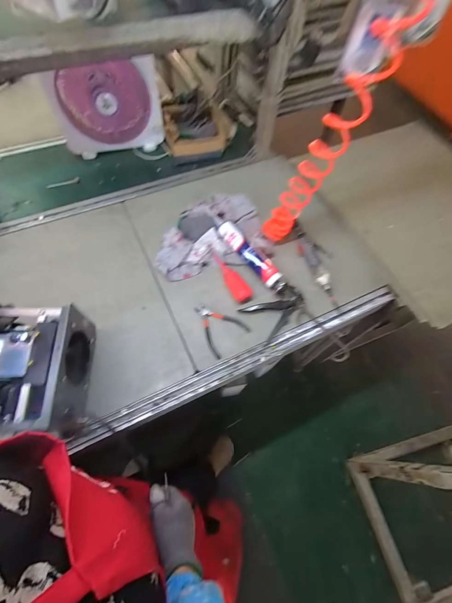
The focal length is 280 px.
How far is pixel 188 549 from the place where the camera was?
0.414 metres

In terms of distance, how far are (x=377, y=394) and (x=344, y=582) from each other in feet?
2.663

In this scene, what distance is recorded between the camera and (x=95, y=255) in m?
0.832

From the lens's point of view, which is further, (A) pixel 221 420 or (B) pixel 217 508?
(A) pixel 221 420

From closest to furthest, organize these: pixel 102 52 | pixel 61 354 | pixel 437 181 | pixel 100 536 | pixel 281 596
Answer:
pixel 100 536 < pixel 61 354 < pixel 102 52 < pixel 437 181 < pixel 281 596

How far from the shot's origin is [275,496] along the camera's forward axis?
1.329 meters

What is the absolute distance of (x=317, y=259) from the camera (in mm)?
813

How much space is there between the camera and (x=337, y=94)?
1246mm

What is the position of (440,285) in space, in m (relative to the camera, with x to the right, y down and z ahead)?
(0.611, -0.047, 0.810)

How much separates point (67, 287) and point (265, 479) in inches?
48.76

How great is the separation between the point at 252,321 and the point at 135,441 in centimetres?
88.9

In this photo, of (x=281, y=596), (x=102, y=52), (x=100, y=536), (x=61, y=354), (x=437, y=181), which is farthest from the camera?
(x=281, y=596)

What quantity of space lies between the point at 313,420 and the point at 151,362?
3.654 feet

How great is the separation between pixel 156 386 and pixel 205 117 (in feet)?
3.177

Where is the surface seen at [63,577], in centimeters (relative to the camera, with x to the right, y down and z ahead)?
(-10.7, 18.2, 18.7)

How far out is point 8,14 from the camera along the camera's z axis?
57.5 centimetres

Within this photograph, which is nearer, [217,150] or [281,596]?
[217,150]

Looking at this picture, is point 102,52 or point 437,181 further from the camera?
point 437,181

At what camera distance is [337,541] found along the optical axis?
1.231 meters

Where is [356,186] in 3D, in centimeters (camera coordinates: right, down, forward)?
(45.4, -40.0, 98.5)

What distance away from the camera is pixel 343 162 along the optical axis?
973 millimetres

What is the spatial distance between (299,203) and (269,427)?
1.016 meters

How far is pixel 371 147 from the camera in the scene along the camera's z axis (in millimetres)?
1069
